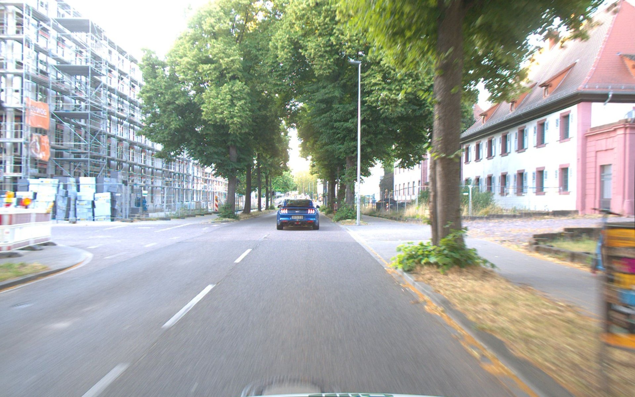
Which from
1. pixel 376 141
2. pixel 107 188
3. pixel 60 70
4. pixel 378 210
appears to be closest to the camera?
pixel 376 141

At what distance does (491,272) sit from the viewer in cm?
931

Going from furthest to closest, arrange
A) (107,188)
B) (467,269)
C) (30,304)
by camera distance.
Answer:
(107,188)
(467,269)
(30,304)

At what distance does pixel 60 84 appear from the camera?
3983cm

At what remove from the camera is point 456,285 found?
8298 millimetres

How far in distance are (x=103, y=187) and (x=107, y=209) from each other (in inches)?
63.3

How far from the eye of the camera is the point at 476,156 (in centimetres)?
4806

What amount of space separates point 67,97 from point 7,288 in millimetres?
36310

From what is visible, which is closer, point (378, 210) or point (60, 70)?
point (60, 70)

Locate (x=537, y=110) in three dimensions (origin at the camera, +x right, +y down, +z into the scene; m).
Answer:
(13.86, -5.19, 34.37)

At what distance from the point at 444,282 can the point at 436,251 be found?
118 cm

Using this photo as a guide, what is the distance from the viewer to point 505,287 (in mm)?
8104

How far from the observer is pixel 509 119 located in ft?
128

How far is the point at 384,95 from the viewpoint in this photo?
28.8m

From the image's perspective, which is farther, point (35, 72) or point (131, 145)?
point (131, 145)

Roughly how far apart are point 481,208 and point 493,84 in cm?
1676

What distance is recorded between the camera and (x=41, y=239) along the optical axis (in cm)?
1602

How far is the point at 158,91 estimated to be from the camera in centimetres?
3517

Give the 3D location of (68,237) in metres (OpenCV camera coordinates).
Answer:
(-9.54, 1.52, 20.07)

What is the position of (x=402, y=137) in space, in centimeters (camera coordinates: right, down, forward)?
(540, -370, 3609)

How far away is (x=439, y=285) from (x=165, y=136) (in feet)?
104

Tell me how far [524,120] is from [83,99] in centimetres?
3305

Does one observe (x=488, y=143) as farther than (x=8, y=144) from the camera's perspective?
Yes
